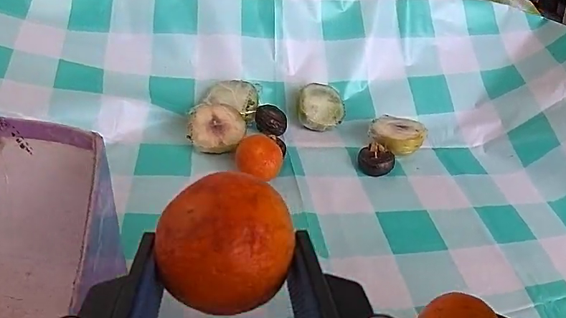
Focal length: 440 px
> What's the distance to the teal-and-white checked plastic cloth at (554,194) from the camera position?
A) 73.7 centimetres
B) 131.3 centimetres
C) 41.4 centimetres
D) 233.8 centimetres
C) 41.4 centimetres
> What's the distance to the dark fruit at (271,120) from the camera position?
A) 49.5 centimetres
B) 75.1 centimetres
A) 49.5 centimetres
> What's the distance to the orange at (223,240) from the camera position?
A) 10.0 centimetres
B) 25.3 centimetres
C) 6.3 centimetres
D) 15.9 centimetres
A) 10.0 centimetres
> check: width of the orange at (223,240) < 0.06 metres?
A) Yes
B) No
A) Yes
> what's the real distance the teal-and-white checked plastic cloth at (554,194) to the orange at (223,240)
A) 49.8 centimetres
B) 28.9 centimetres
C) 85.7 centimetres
A) 49.8 centimetres
